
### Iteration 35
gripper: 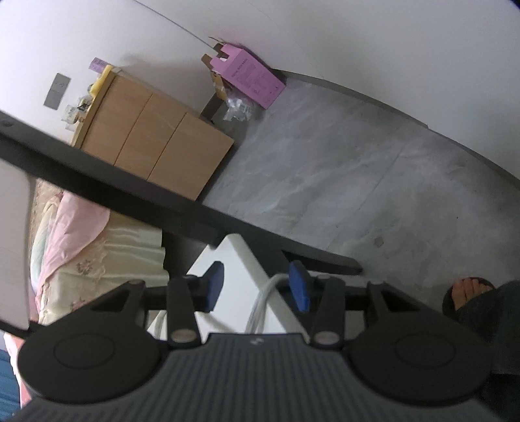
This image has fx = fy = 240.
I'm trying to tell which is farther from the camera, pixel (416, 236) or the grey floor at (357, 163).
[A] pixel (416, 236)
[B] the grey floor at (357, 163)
[B] the grey floor at (357, 163)
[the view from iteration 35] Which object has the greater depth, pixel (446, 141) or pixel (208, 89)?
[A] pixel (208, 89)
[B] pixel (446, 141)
[A] pixel (208, 89)

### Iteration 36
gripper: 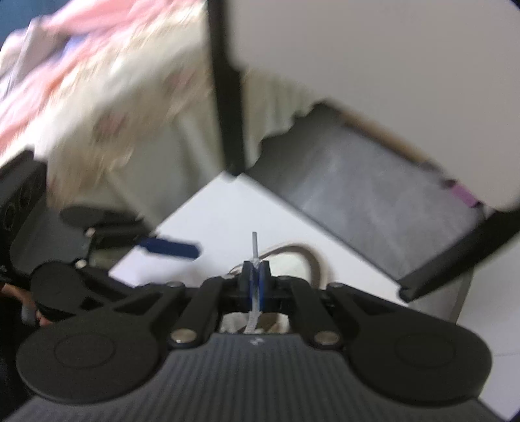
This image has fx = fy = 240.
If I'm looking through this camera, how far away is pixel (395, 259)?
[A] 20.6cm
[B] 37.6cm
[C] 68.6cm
[C] 68.6cm
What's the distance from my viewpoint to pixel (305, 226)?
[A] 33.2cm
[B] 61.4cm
[A] 33.2cm
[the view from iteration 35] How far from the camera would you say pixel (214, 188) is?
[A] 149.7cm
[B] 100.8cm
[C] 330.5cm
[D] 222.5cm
[B] 100.8cm
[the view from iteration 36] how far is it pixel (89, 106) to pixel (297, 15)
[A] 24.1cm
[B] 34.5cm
[B] 34.5cm
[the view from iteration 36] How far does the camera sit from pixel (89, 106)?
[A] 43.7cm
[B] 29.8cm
[B] 29.8cm
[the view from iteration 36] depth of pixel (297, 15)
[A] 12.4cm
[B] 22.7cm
[A] 12.4cm
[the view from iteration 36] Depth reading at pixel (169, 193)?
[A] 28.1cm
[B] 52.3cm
[B] 52.3cm
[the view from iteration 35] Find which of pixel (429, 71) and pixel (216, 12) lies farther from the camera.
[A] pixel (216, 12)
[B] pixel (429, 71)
[A] pixel (216, 12)
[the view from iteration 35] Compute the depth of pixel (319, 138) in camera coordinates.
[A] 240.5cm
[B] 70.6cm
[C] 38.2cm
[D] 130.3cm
[B] 70.6cm
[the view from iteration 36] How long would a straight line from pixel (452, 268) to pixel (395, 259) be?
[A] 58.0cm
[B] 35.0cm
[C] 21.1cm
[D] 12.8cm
[A] 58.0cm
